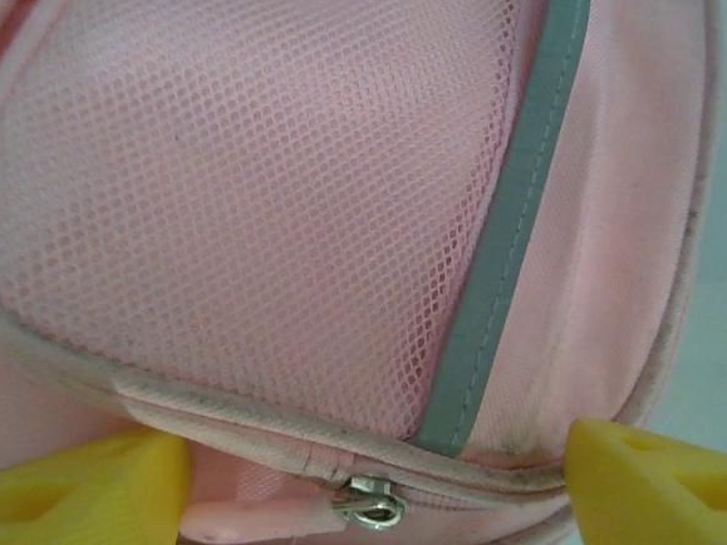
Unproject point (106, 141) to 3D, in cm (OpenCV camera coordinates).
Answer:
(-4.1, -2.1, 7.8)

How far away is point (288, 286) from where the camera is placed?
85mm

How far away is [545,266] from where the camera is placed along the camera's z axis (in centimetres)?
10.6

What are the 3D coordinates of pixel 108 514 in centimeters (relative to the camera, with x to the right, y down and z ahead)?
(-3.5, 3.3, 6.8)

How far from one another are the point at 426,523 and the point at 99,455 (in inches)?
2.35

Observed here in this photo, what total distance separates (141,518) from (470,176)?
82 millimetres

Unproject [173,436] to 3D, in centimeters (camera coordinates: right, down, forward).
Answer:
(-3.3, 2.9, 8.6)

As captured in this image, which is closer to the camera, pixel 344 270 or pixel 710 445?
pixel 344 270

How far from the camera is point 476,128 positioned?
0.328ft

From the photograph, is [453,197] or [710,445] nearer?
[453,197]

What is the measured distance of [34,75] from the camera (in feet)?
0.254

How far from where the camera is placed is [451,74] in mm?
100

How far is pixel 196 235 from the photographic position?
8.0 cm

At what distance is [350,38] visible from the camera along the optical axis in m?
0.094

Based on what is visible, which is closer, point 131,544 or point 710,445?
point 131,544

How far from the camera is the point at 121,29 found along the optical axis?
0.082 m

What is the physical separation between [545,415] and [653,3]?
11.5cm

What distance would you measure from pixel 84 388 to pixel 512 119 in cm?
9.3

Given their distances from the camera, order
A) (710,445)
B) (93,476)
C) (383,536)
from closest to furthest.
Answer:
(93,476) → (383,536) → (710,445)

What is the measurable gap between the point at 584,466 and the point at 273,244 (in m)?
0.067

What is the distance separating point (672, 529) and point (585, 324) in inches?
2.18

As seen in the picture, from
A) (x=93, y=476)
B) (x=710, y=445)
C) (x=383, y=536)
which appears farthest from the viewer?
(x=710, y=445)

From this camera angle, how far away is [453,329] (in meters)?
0.090
